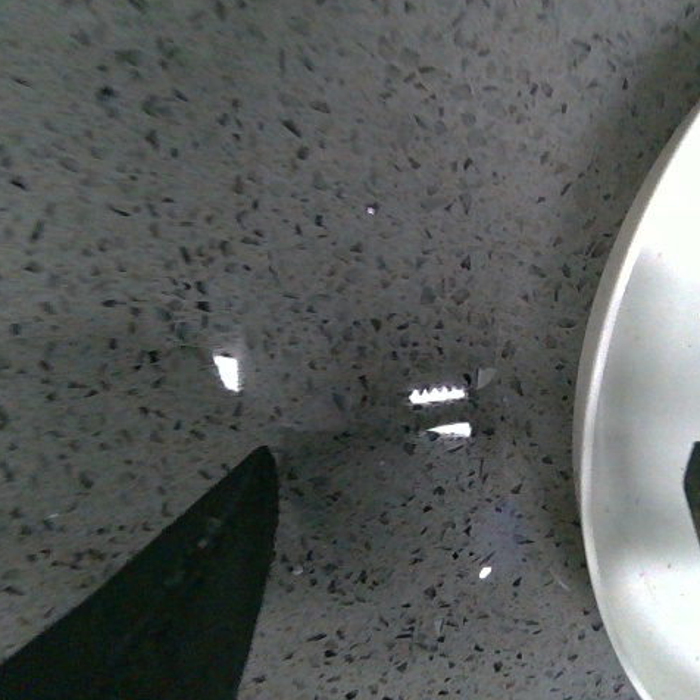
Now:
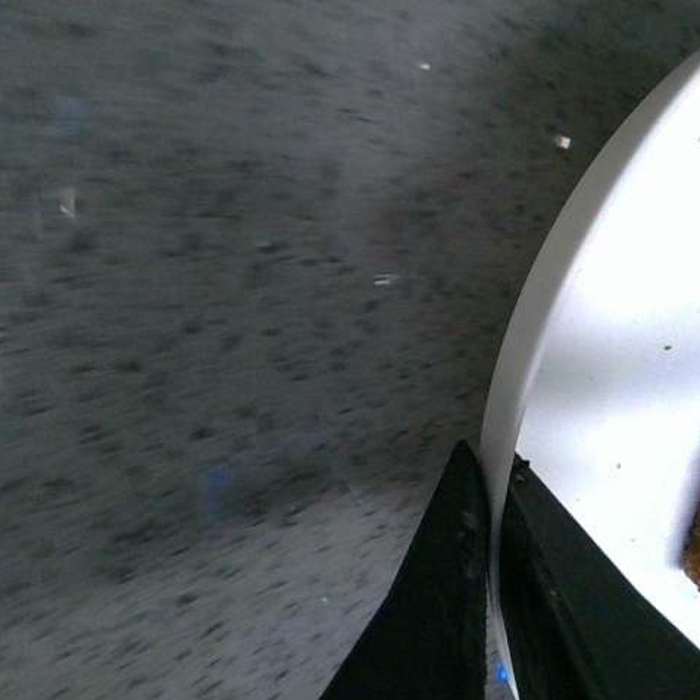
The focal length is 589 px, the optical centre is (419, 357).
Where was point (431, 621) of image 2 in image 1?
on the gripper
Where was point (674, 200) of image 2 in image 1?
out of view
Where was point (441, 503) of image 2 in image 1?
on the gripper
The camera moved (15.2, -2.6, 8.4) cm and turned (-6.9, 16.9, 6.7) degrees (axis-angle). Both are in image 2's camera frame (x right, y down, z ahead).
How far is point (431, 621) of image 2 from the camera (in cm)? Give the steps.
Same point in image 1: it moves with the camera, so can't triangulate
Depth ~ 6.3 cm
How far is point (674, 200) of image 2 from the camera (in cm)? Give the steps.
Same point in image 1: out of view, so can't triangulate
Depth ~ 11.0 cm
